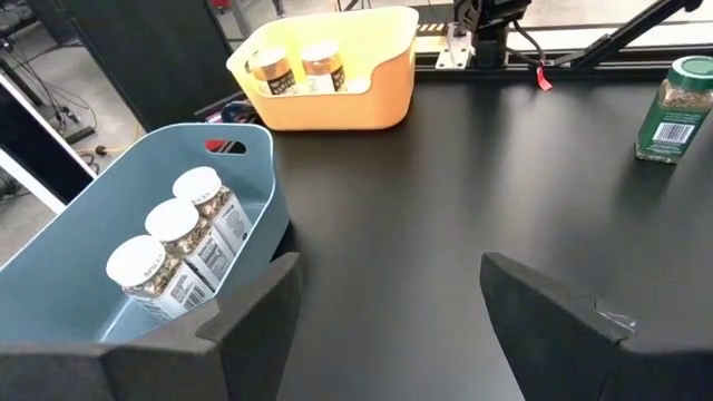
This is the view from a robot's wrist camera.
From the camera's view, to sweep the green lid at (692, 68) away from the gripper, do you sweep to the left?

No.

To help someone find the green lid at (692, 68), should I tell them to look left of the white-lidded spice jar at (157, 279) in the image?

No.

Drag the green-lidded spice jar at (682, 105) horizontally toward the nearest side edge of the frame. Which of its sides is at the back, right or left?

Left.

Someone faces the lens and wants the white-lidded spice jar at (157, 279). Starting from the green-lidded spice jar at (682, 105), which way should they reach, their left or right?

Right.

